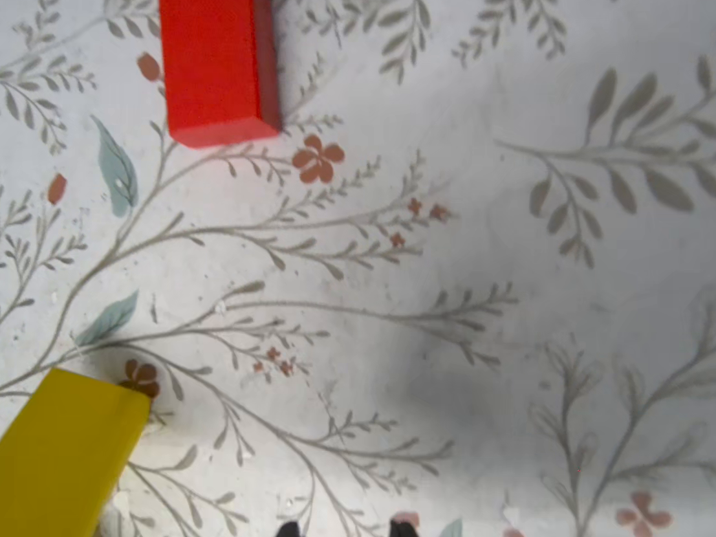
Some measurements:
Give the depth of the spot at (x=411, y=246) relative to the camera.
12.7 centimeters

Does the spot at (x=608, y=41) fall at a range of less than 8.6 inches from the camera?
yes

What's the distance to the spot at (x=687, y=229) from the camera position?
11.4 centimeters

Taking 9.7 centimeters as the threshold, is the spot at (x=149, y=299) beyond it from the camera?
yes

